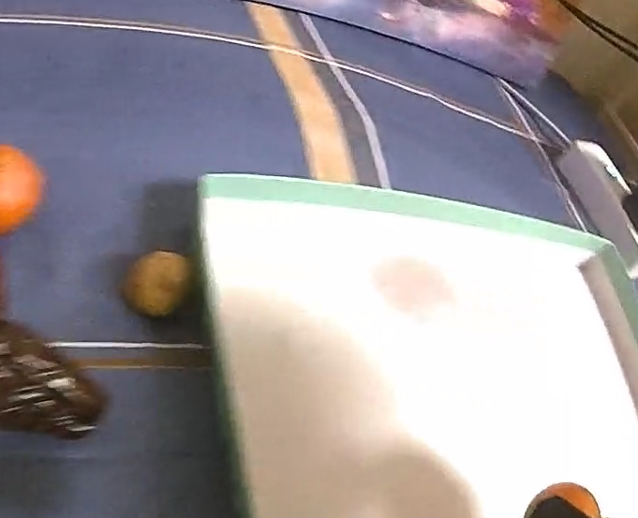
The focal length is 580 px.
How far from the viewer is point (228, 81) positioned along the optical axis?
0.325m

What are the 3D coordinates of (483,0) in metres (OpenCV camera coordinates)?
(0.155, -0.231, 0.460)

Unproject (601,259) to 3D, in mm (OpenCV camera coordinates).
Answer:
(199, -12, 371)

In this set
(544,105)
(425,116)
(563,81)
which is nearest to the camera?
(425,116)

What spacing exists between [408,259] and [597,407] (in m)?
0.145

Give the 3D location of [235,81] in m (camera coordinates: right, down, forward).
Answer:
(-0.043, -0.106, 0.327)

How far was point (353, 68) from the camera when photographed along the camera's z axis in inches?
15.62

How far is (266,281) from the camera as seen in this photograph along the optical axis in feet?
0.812

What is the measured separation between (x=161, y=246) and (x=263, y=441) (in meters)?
0.093

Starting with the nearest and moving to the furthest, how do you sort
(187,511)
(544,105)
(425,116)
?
1. (187,511)
2. (425,116)
3. (544,105)

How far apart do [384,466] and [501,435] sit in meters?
0.074

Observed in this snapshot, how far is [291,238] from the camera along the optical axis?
10.57 inches

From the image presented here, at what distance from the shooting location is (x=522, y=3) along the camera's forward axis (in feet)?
1.541

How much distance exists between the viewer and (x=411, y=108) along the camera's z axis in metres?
0.395

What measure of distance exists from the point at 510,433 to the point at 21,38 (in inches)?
13.24

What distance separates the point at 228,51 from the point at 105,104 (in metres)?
0.102

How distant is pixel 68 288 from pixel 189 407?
0.067 meters

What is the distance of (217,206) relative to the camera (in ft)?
0.801

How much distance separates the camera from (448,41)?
1.579ft

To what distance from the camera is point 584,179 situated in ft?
1.475

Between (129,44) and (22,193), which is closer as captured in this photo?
(22,193)

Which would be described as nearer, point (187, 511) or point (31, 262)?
point (187, 511)
